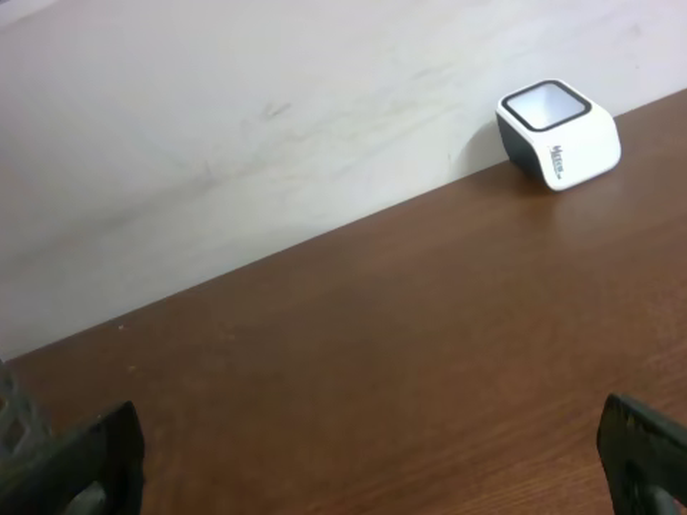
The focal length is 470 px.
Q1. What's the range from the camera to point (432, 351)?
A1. 37.1 centimetres

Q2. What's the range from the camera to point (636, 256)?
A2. 36.4 centimetres

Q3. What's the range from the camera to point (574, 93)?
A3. 50.6 centimetres

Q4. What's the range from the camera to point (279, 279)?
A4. 59.2 centimetres

